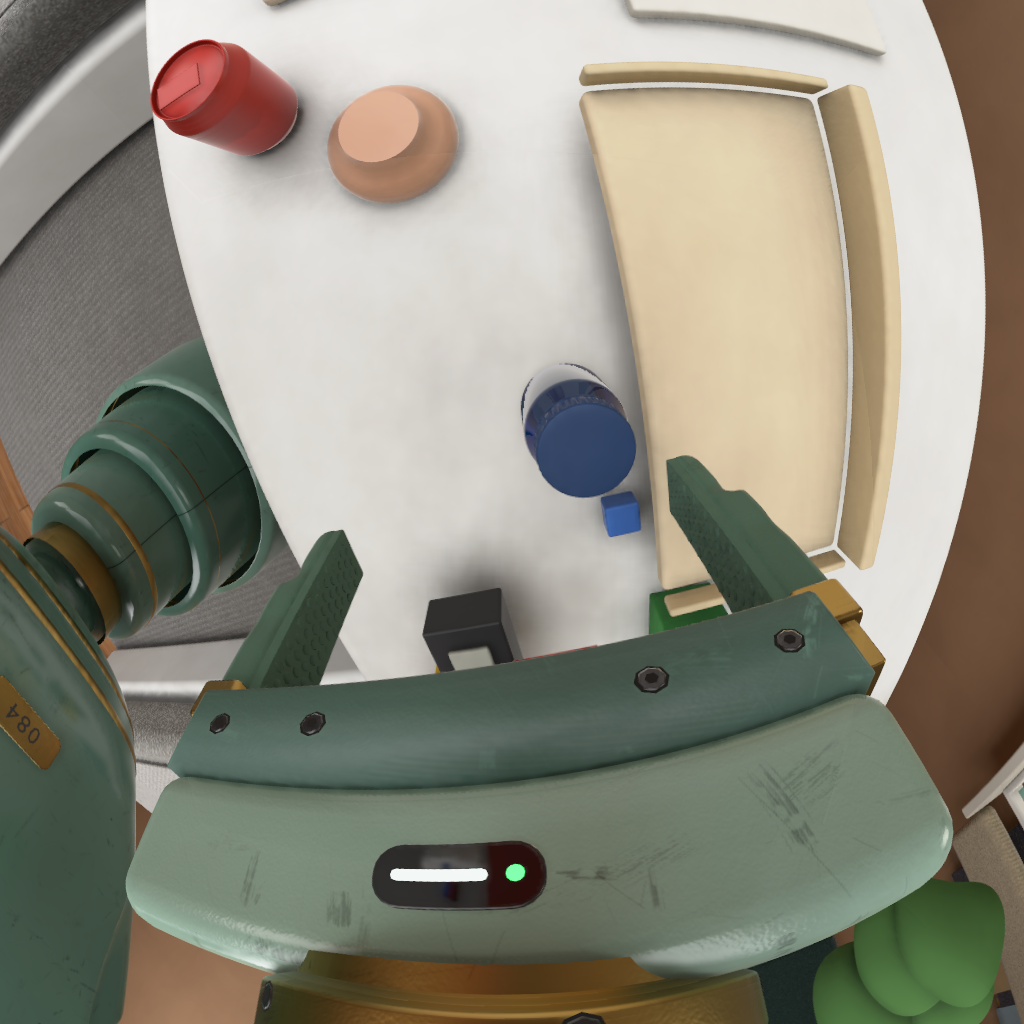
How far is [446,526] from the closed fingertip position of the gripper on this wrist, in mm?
155

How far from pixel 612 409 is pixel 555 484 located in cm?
4.1

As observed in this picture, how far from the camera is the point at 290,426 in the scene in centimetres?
26.6

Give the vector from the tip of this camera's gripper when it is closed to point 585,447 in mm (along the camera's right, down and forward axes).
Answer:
(34, -30, 40)

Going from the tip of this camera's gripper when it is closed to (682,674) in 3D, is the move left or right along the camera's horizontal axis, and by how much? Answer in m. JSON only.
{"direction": "right", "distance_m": 0.025}

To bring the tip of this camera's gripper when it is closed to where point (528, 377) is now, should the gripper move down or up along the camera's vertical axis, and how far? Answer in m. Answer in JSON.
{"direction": "up", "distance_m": 0.080}

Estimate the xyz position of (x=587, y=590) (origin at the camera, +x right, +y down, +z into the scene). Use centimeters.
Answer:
(5.5, 5.7, 32.9)

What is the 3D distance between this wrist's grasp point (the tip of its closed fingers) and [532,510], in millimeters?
146

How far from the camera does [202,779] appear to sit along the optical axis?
5.3 cm

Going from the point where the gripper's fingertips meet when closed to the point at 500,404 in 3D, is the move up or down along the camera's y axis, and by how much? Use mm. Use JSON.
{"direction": "up", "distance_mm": 66}

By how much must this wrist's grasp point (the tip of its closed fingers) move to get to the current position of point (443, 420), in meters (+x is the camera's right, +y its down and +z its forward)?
(-0.038, -0.057, 0.115)

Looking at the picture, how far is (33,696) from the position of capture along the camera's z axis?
144mm

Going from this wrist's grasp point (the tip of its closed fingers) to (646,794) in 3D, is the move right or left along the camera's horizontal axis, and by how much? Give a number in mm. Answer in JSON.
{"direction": "right", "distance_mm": 17}

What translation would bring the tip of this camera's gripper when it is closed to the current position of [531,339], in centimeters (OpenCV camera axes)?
(1.3, -10.0, 9.3)

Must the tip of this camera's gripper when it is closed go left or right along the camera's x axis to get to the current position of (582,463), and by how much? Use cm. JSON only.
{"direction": "right", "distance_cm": 3.3}

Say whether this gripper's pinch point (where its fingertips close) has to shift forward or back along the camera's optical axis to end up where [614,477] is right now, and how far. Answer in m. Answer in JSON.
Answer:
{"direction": "forward", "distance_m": 0.047}

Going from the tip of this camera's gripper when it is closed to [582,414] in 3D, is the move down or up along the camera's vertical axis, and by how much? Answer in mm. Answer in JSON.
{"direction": "up", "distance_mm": 43}

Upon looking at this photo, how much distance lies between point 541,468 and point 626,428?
0.040 metres

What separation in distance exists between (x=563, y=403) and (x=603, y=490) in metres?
0.043

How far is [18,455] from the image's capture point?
94.7 cm
